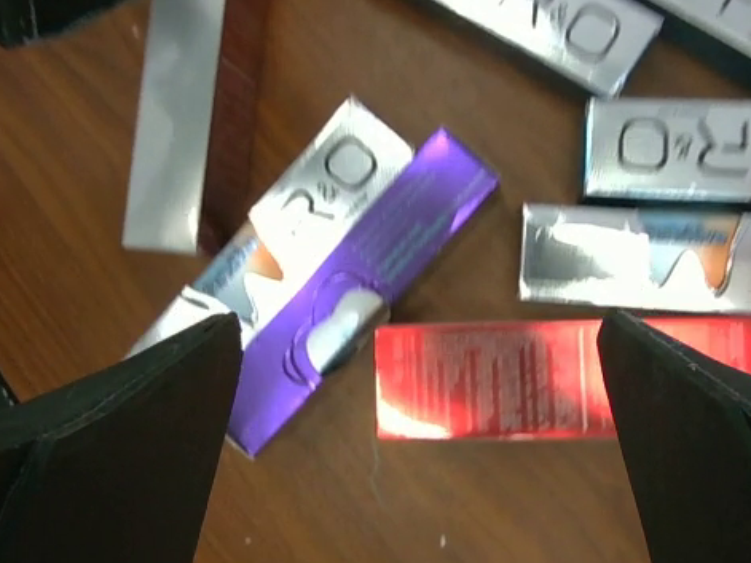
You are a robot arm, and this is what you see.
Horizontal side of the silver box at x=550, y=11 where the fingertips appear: left
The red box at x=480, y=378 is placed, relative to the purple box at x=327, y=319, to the right in this shot.
